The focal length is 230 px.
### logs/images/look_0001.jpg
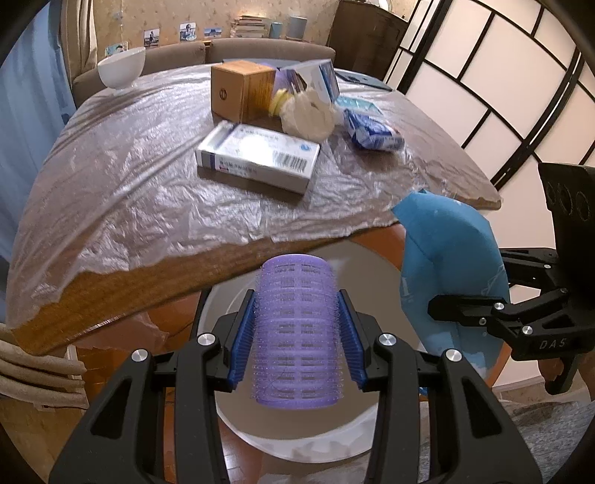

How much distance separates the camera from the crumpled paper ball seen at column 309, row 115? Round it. 19 cm
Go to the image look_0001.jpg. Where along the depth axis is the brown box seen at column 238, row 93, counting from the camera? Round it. 18 cm
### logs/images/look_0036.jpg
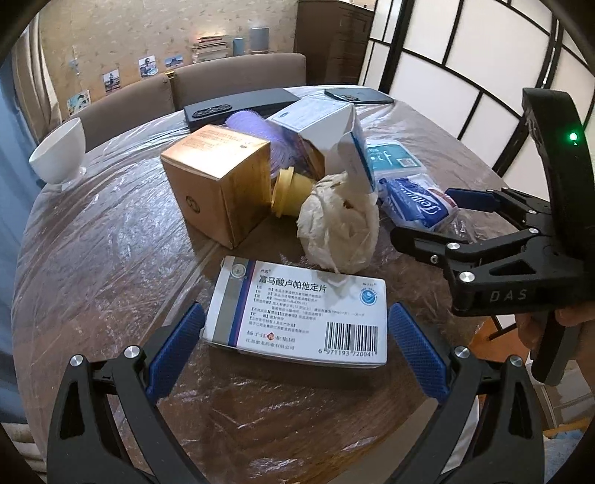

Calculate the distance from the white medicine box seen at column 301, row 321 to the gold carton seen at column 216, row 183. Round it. 8 cm
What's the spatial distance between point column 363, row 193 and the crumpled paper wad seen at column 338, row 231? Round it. 3 cm
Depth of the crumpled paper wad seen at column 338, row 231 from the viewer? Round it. 12 cm
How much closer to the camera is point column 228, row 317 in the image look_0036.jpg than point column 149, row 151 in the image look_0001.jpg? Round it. 6 cm
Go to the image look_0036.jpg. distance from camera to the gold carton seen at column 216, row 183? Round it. 11 cm
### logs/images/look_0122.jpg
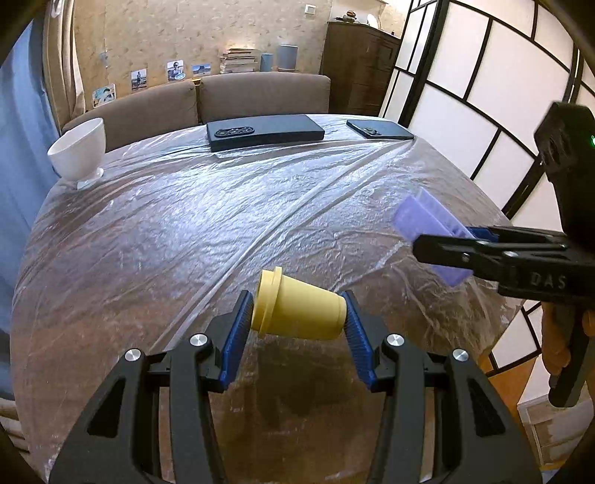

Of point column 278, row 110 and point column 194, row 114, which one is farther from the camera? point column 278, row 110
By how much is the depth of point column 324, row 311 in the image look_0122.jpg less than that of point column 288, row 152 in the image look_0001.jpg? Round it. 7 cm
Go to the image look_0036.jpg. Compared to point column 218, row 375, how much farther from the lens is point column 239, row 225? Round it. 4 cm
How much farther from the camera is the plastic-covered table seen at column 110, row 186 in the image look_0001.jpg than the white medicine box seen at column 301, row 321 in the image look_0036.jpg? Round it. 3 cm
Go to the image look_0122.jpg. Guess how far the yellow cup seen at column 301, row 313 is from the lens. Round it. 10 cm
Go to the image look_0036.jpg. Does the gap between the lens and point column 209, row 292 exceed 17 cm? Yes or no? no
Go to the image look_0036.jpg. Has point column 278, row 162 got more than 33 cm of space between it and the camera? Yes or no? no
